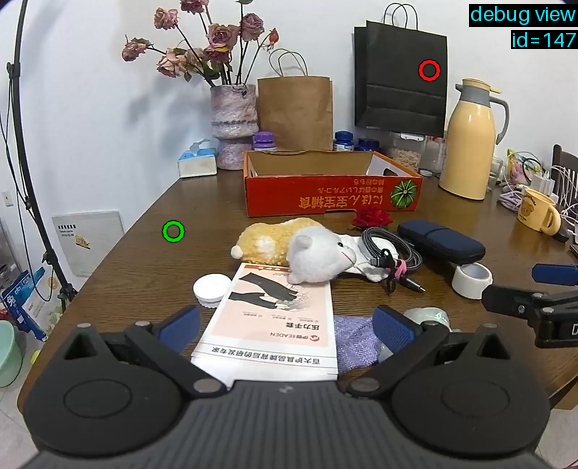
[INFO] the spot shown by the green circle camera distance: 416 mm
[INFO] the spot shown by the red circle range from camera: 576 mm
